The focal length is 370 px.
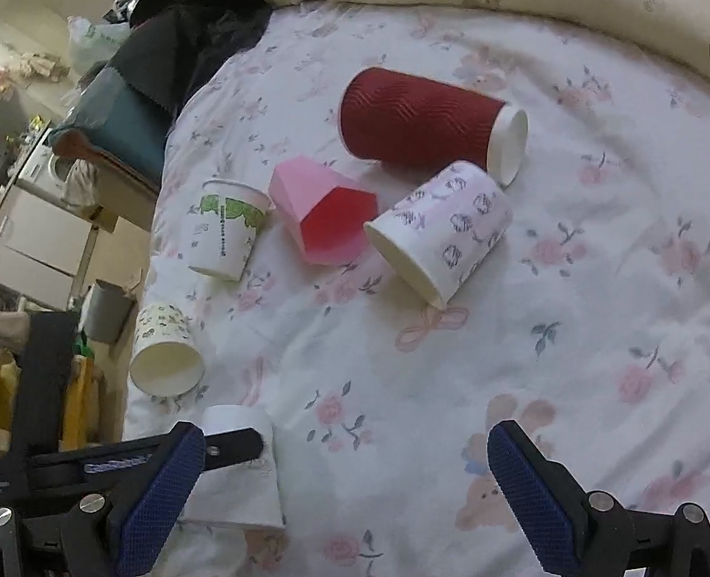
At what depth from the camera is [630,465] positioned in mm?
135

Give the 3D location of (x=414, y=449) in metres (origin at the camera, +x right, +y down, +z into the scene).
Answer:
(0.035, 0.094, 0.201)

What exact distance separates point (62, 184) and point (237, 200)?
8.813 ft

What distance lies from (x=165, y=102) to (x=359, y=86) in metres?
0.485

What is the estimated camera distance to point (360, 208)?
262 millimetres

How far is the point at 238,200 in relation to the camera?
310 millimetres

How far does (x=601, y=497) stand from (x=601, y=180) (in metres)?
0.220

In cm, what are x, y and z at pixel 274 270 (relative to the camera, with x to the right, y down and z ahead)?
(-7.0, -1.6, 32.0)

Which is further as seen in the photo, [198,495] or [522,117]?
[522,117]

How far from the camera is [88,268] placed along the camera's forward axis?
203.4 centimetres

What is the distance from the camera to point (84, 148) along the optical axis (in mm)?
440

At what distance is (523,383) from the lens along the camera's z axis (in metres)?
0.188

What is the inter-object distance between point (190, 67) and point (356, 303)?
768 millimetres

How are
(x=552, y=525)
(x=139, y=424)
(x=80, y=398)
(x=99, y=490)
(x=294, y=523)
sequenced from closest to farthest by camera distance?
(x=552, y=525) → (x=99, y=490) → (x=294, y=523) → (x=139, y=424) → (x=80, y=398)

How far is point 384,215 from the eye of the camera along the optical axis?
20.5 centimetres

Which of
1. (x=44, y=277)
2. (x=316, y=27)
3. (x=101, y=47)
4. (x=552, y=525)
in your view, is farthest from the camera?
(x=44, y=277)

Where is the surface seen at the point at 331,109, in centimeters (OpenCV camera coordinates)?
(-2.5, -20.2, 38.5)

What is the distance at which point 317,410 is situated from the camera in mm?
245

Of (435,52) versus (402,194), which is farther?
(435,52)

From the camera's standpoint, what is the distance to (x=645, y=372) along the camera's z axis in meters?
0.153

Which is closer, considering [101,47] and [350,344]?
[350,344]

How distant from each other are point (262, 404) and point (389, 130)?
0.224 meters
